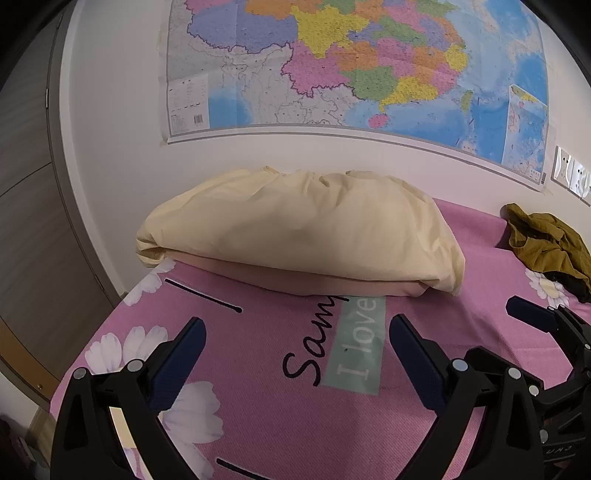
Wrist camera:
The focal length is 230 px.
range offset the point at [266, 282] behind the pink flowered bedsheet at [295, 424] (centimetres): 11
the wall map at [351, 66] z distance from camera (centimetres): 30
lens-to-cream pillow at [303, 232] distance (centimetres): 21
the point at [368, 246] camera range (centimetres): 20
